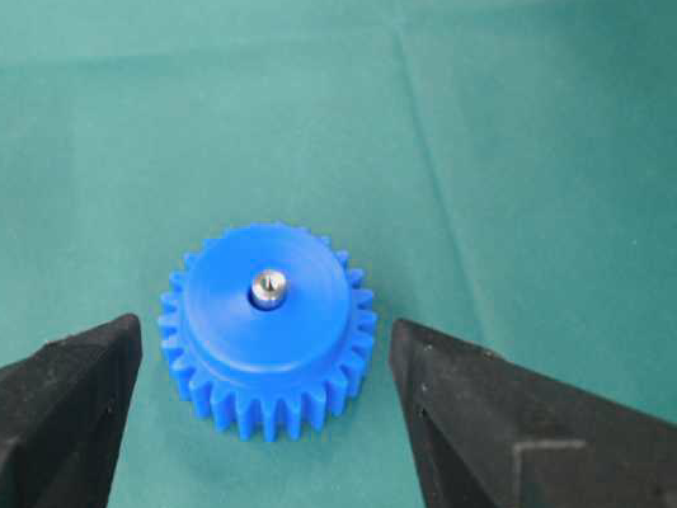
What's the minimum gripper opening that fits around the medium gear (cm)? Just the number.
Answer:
7.6
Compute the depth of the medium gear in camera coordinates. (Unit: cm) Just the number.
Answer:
28.0
